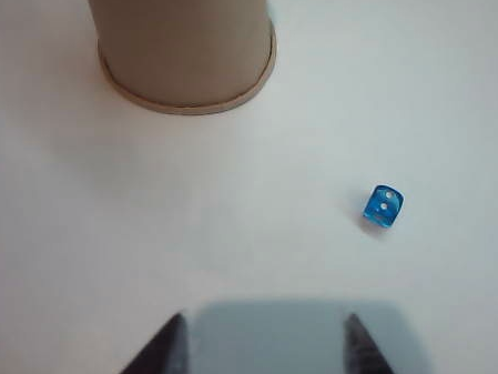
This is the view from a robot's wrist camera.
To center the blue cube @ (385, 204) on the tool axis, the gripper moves 3.4 cm right and 4.3 cm down.
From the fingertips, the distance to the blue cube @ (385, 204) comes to 9.7 cm.
